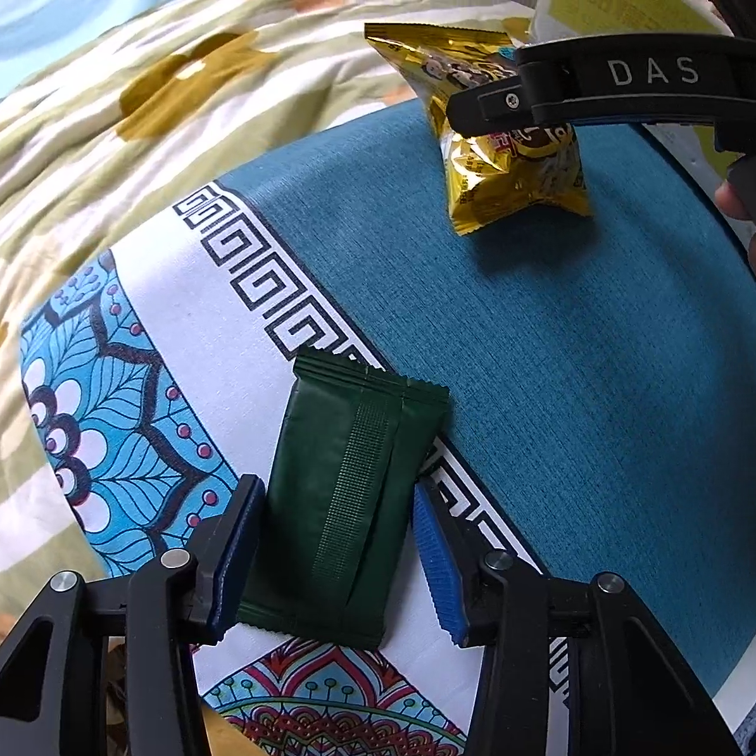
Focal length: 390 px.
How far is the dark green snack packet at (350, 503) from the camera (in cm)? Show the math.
Physical size ≈ 4.0 cm
Edge pixels: (269, 484), (408, 518)
Apparent size = √((408 − 269)² + (518 − 484)²) = 143 px
Depth = focal length × physical size / apparent size = 390 × 4.0 / 143 = 10.9 cm
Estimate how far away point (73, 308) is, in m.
0.140
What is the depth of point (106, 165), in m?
0.370
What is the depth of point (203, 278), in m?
0.139
